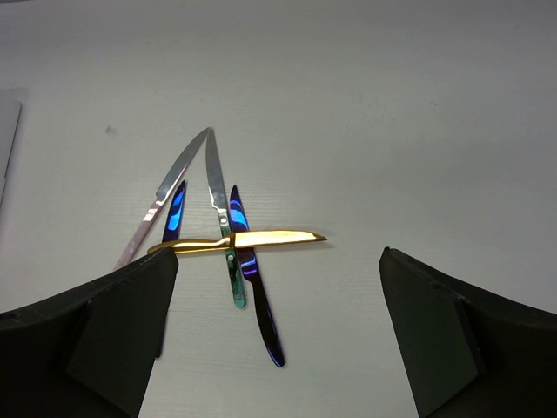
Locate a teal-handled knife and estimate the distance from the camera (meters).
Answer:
(223, 218), 0.416 meters

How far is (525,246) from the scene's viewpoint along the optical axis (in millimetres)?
356

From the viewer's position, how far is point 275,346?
36.6cm

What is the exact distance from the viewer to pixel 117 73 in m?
0.51

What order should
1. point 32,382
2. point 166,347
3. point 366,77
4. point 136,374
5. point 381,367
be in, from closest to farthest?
point 32,382 → point 136,374 → point 381,367 → point 166,347 → point 366,77

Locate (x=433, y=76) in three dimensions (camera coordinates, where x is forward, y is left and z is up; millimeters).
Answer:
(423, -197, 164)

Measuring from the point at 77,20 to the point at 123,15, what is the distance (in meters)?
0.08

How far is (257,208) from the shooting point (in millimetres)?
415

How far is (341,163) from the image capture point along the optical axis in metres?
0.41

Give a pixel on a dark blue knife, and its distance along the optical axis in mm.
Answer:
(258, 287), 387 mm

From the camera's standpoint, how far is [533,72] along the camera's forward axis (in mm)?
404

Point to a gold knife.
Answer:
(235,240)

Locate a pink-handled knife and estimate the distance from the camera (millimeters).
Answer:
(144, 227), 430 millimeters

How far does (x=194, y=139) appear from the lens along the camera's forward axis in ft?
1.49

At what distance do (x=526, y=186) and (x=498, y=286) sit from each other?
116 mm

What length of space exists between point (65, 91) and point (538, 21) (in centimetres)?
65.2

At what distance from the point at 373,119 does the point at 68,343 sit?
408mm

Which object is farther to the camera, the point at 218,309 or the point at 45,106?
the point at 45,106

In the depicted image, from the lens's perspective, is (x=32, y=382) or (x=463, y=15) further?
(x=463, y=15)

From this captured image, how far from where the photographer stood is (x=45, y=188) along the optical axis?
473 millimetres

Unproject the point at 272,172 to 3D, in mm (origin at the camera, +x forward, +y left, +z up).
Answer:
(424, 3, 43)
